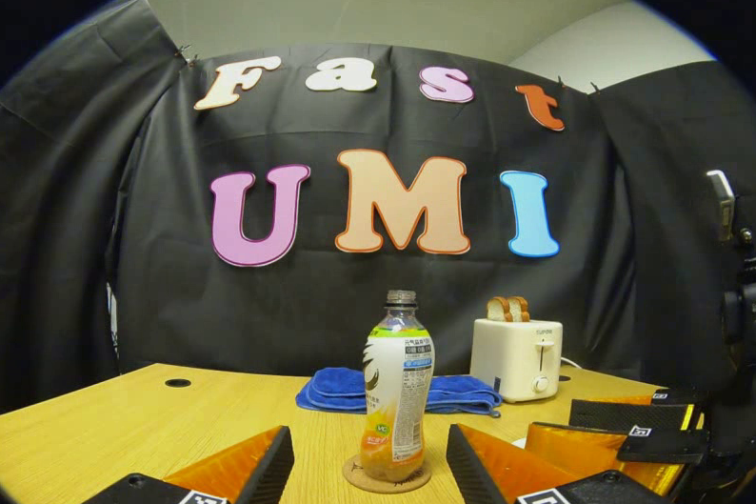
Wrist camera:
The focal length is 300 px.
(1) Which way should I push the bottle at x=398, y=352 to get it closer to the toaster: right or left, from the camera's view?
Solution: right
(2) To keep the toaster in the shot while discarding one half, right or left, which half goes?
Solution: left
